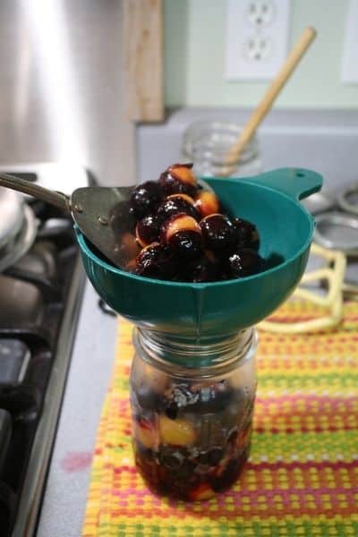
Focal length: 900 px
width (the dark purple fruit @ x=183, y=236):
2cm.
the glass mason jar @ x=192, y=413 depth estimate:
64cm.
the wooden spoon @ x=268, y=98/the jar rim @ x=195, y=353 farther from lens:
The wooden spoon.
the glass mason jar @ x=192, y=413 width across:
8cm.
